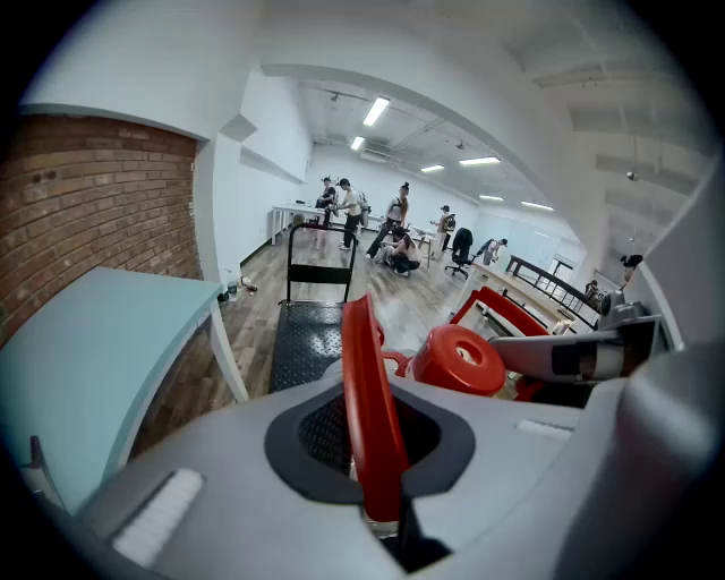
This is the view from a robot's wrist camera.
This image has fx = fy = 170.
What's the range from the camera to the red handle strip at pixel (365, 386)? 71 millimeters
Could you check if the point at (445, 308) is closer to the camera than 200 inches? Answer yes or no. Yes
